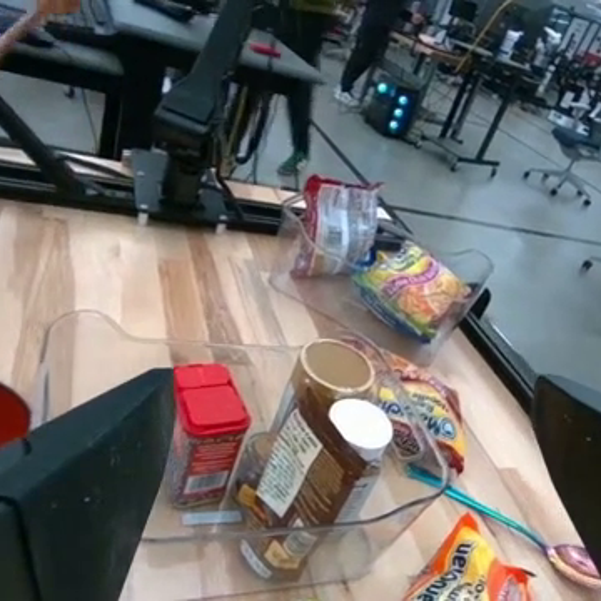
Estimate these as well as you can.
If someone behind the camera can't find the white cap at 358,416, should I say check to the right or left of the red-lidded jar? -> Right
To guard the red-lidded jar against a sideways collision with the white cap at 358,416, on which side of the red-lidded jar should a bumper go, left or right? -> Right
